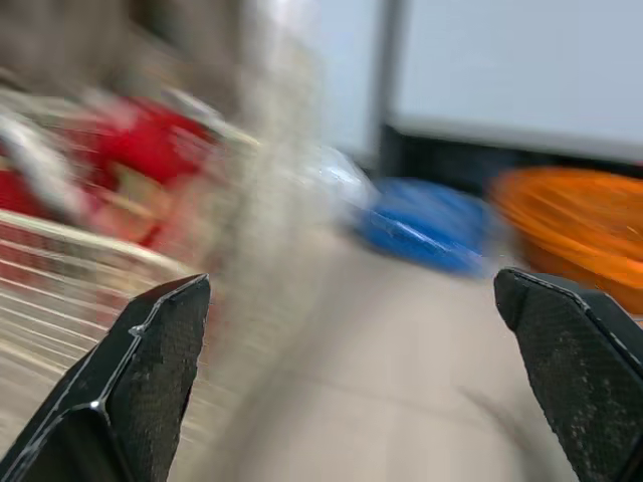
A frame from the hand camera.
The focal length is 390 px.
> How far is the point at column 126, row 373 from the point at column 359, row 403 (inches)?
~9.8 inches
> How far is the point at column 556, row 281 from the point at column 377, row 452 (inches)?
~8.3 inches
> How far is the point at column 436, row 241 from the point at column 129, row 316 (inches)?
~15.7 inches
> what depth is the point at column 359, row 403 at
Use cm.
It's roughly 28.4 centimeters from the lens.
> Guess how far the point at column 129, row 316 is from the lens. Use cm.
It's roughly 7.1 centimeters from the lens.
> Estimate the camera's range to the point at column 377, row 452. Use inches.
Around 9.9 inches.
